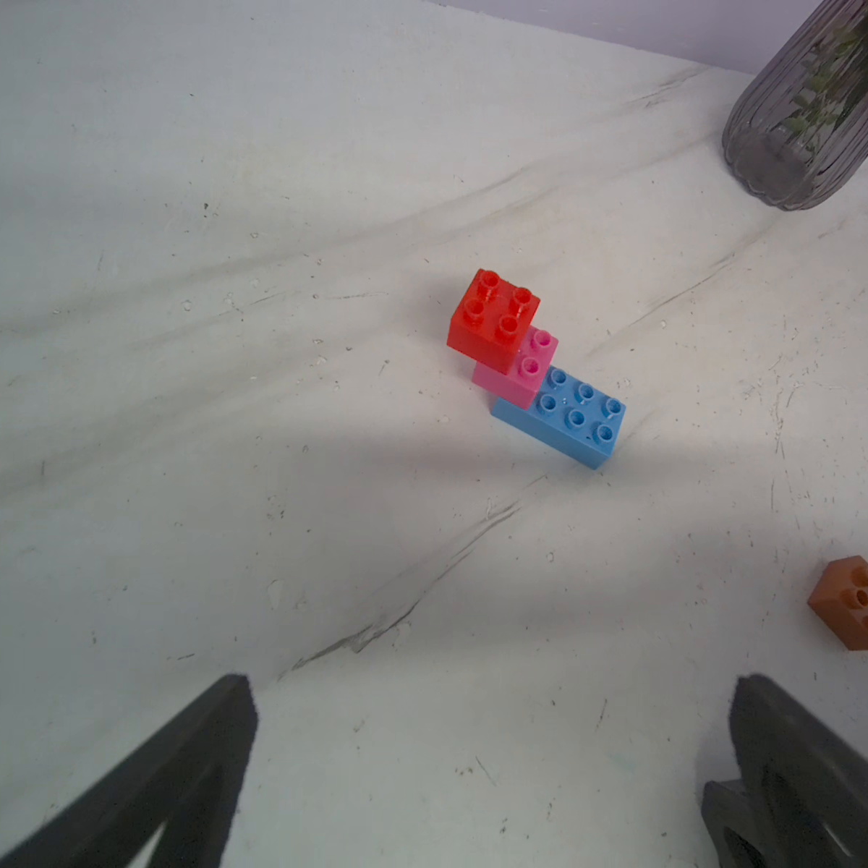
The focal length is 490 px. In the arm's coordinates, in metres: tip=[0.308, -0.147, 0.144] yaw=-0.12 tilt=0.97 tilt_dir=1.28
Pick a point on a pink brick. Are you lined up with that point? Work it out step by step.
Pink brick: at (526, 367)
Where the gripper would land if lowered straight down: (428, 701)
Gap right in the picture ≈ 0.033 m
Gap up in the picture ≈ 0.131 m
Picture right, in the arm's axes = (cos(yaw), sin(yaw)) = (cos(-0.12), sin(-0.12)) = (0.993, -0.120)
Picture up, in the arm's axes = (-sin(yaw), cos(yaw)) = (0.120, 0.993)
Move = gap right · picture right + gap up · picture up = 0.033 · (0.993, -0.120) + 0.131 · (0.120, 0.993) = (0.048, 0.126) m
Goal = tip + move = (0.308, -0.147) + (0.048, 0.126) = (0.356, -0.021) m
Length of the move = √(0.048² + 0.126²) = 0.135 m
Lined up (within 0.02 m)? 0.135 ≥ 0.02, so no
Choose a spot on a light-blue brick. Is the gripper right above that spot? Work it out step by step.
Light-blue brick: at (576, 422)
Where the gripper would land if lowered straight down: (428, 701)
Gap right in the picture ≈ 0.064 m
Gap up in the picture ≈ 0.118 m
Picture right, in the arm's axes = (cos(yaw), sin(yaw)) = (cos(-0.12), sin(-0.12)) = (0.993, -0.120)
Picture up, in the arm's axes = (-sin(yaw), cos(yaw)) = (0.120, 0.993)
Move = gap right · picture right + gap up · picture up = 0.064 · (0.993, -0.120) + 0.118 · (0.120, 0.993) = (0.078, 0.109) m
Goal = tip + move = (0.308, -0.147) + (0.078, 0.109) = (0.386, -0.038) m
Length of the move = √(0.078² + 0.109²) = 0.134 m
Lined up (within 0.02 m)? 0.134 ≥ 0.02, so no
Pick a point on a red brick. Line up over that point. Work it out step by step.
Red brick: at (492, 320)
Where the gripper would land if lowered straight down: (428, 701)
Gap right in the picture ≈ 0.012 m
Gap up in the picture ≈ 0.139 m
Picture right, in the arm's axes = (cos(yaw), sin(yaw)) = (cos(-0.12), sin(-0.12)) = (0.993, -0.120)
Picture up, in the arm's axes = (-sin(yaw), cos(yaw)) = (0.120, 0.993)
Move = gap right · picture right + gap up · picture up = 0.012 · (0.993, -0.120) + 0.139 · (0.120, 0.993) = (0.029, 0.137) m
Goal = tip + move = (0.308, -0.147) + (0.029, 0.137) = (0.337, -0.010) m
Length of the move = √(0.029² + 0.137²) = 0.140 m
Lined up already (within 0.02 m)? 0.140 ≥ 0.02, so no
